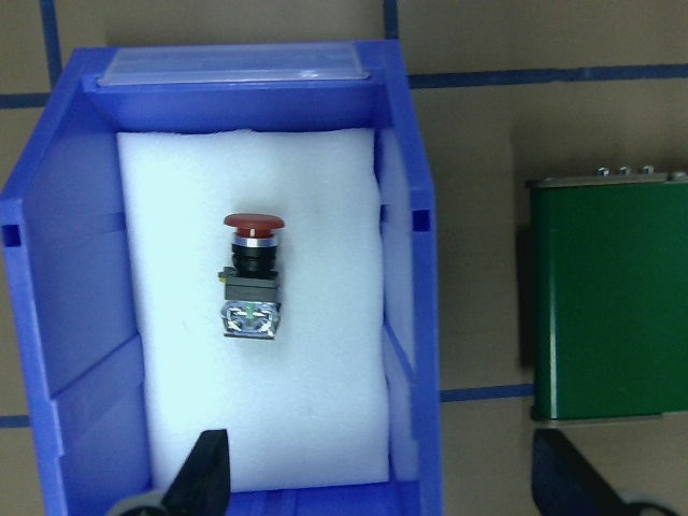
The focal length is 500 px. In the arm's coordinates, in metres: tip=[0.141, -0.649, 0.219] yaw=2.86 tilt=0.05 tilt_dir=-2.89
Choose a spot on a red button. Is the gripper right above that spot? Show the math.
Red button: at (252, 225)
Going straight down, the gripper lands at: (355, 319)
Offset right in the image: about -0.063 m
Offset up in the image: about 0.067 m
Image right, in the arm's axes = (cos(yaw), sin(yaw)) = (cos(2.86), sin(2.86)) = (-0.961, 0.278)
Image up, in the arm's axes = (-sin(yaw), cos(yaw)) = (-0.278, -0.961)
Move = offset right * image right + offset up * image up = -0.063 * (-0.961, 0.278) + 0.067 * (-0.278, -0.961) = (0.042, -0.082) m
Target = tip + move = (0.141, -0.649) + (0.042, -0.082) = (0.183, -0.731) m
Length of the move = sqrt(0.042^2 + (-0.082)^2) = 0.092 m
Lined up (within 0.02 m)? 0.092 >= 0.02, so no
